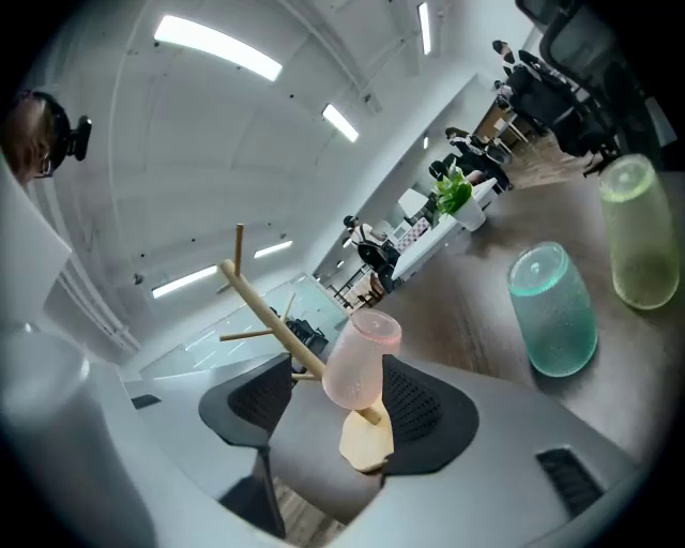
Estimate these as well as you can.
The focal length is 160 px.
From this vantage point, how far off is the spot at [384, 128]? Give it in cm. 324.7 cm.
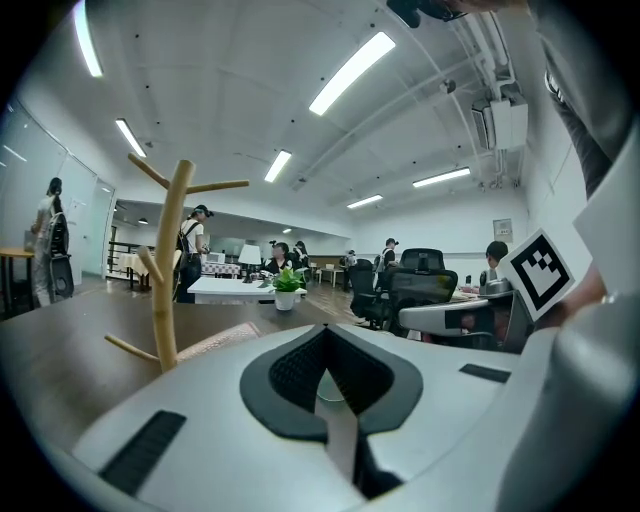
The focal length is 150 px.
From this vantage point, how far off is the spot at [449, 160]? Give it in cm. 244.8 cm.
